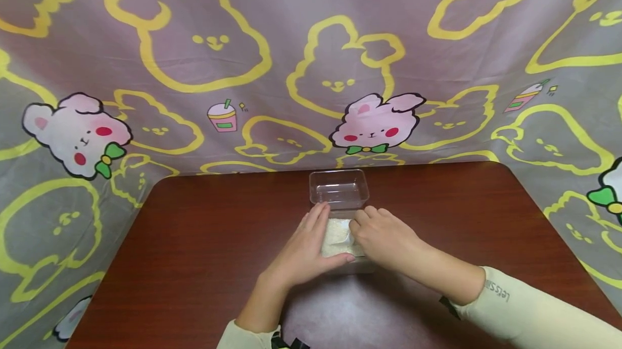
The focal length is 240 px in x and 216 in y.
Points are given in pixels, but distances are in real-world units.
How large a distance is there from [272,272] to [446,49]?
46.5cm

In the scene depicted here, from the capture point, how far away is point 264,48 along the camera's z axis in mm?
353

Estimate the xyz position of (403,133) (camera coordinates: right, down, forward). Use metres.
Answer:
(0.206, -0.102, 0.528)

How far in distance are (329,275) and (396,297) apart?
13.5 centimetres

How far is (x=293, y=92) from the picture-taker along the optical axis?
420 millimetres

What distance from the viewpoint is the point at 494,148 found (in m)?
0.628

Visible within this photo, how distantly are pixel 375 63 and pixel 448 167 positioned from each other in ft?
1.572

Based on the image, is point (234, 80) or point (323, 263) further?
point (234, 80)

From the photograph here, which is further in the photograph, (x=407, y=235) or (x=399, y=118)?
(x=399, y=118)

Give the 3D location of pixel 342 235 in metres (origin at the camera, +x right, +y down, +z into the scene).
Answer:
(0.060, 0.128, 0.446)

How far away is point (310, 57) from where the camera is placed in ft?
1.186

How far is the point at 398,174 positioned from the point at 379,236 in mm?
427

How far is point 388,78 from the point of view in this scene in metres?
0.420

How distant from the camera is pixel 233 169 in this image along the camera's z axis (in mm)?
687

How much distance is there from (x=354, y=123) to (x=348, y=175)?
0.202m

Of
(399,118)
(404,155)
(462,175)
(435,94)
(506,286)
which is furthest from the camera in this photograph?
(462,175)

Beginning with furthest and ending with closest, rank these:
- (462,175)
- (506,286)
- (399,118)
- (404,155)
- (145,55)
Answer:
(462,175) > (404,155) > (399,118) > (145,55) > (506,286)

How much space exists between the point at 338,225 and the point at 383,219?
115 mm

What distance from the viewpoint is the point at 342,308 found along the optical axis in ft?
1.470

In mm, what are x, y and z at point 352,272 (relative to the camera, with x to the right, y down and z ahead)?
(86, 226, 492)

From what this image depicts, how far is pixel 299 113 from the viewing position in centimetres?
47.0

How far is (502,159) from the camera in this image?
63.4 cm

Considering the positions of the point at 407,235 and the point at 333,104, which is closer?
the point at 407,235
